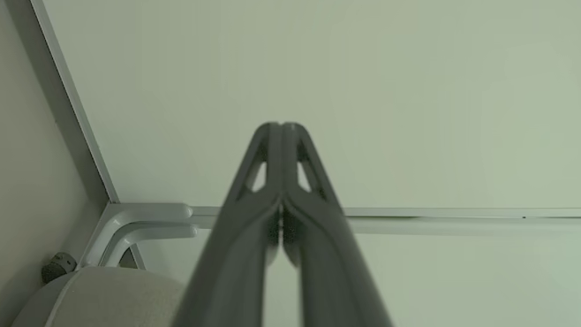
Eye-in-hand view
Input: What depth does the camera see the spot at pixel (48, 0) at in mm? Answer in JSON.
Output: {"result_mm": 630}
Input: Depth order question: does the spot at pixel (493, 242) come after the spot at pixel (444, 148) going away from the camera? Answer in JSON.
Output: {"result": true}
Input: What's the z-distance of the spot at pixel (509, 218) from the camera in mm? Answer in JSON.
Output: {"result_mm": 909}
